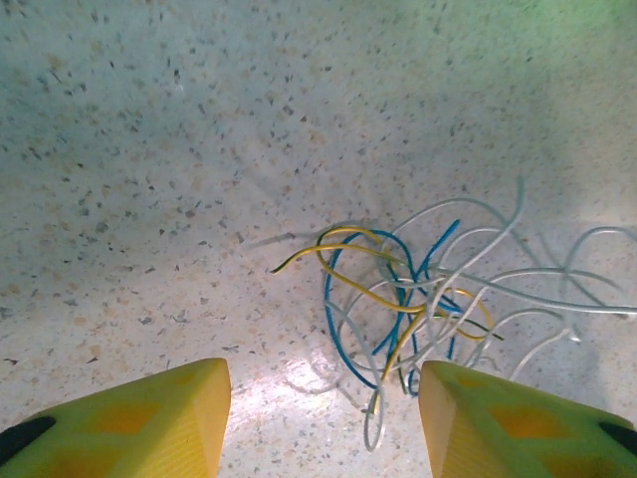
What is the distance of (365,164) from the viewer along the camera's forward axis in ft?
0.592

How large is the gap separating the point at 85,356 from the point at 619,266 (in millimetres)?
373

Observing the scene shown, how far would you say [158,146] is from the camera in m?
0.135

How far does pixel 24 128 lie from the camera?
0.116 m

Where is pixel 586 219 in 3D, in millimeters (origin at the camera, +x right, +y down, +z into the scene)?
(198, -14, 283)

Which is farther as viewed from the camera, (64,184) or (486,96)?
(486,96)

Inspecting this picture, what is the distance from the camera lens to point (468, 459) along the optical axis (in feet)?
0.214

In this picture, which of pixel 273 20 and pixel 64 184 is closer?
pixel 64 184

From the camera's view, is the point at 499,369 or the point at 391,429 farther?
the point at 499,369

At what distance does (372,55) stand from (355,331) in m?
0.129

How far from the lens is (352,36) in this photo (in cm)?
17.4

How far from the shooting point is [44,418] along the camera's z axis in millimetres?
65

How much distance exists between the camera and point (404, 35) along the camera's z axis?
189 mm

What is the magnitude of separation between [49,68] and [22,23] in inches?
0.52

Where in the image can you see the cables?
(418, 300)

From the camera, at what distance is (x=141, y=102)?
132mm

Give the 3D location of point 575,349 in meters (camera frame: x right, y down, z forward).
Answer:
(0.190, 0.081, 0.282)

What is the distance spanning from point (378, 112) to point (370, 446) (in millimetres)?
162
